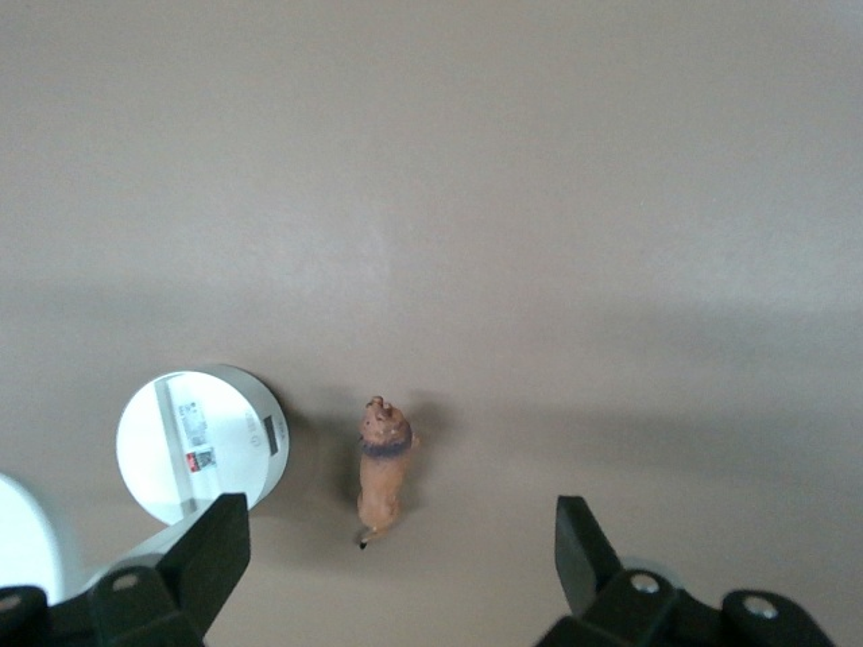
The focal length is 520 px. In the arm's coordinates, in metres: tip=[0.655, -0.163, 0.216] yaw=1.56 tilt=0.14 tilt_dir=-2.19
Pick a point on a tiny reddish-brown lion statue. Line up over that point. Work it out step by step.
Tiny reddish-brown lion statue: pixel (383, 465)
Spot straight below the gripper: (457, 411)
Error right in the image ≈ -0.043 m
Error up in the image ≈ -0.024 m
Image right, in the arm's axes = (cos(yaw), sin(yaw)) = (cos(1.56), sin(1.56)) = (0.011, 1.000)
Image up, in the arm's axes = (-sin(yaw), cos(yaw)) = (-1.000, 0.011)
Move = error right × image right + error up × image up = -0.043 × (0.011, 1.000) + (-0.024) × (-1.000, 0.011) = (0.024, -0.043) m
New position = tip + move = (0.655, -0.163) + (0.024, -0.043) = (0.679, -0.206) m
Distance to move = √(0.024² + (-0.043)²) = 0.049 m
Lined up before moving (within 0.02 m)? 0.049 ≥ 0.02, so no
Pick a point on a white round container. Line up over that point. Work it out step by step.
White round container: pixel (202, 444)
Spot straight below the gripper: (457, 411)
Error right in the image ≈ -0.180 m
Error up in the image ≈ -0.017 m
Image right, in the arm's axes = (cos(yaw), sin(yaw)) = (cos(1.56), sin(1.56)) = (0.011, 1.000)
Image up, in the arm's axes = (-sin(yaw), cos(yaw)) = (-1.000, 0.011)
Move = error right × image right + error up × image up = -0.180 × (0.011, 1.000) + (-0.017) × (-1.000, 0.011) = (0.015, -0.180) m
New position = tip + move = (0.655, -0.163) + (0.015, -0.180) = (0.670, -0.343) m
Distance to move = √(0.015² + (-0.180)²) = 0.181 m
Lined up before moving (within 0.02 m)? 0.181 ≥ 0.02, so no
